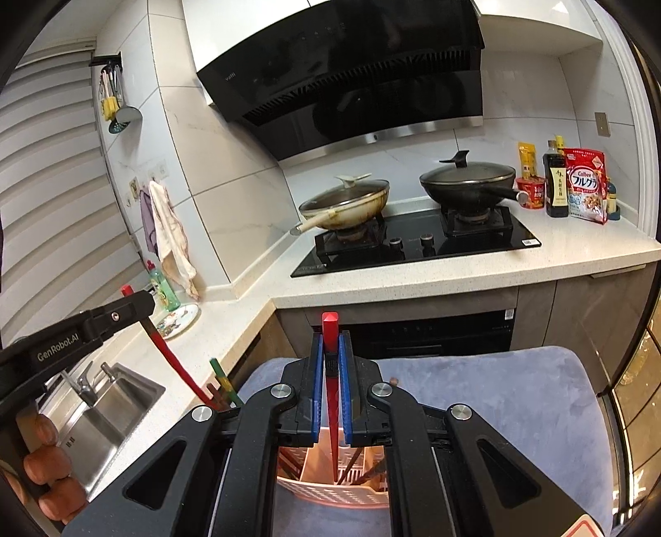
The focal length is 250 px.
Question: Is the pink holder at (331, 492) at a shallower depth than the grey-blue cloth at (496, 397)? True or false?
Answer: true

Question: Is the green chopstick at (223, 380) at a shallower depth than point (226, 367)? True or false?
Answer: true

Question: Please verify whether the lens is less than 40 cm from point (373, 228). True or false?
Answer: false

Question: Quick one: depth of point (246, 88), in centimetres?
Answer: 63.8

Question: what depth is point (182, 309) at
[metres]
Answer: 0.815

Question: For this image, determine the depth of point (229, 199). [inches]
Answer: 31.3

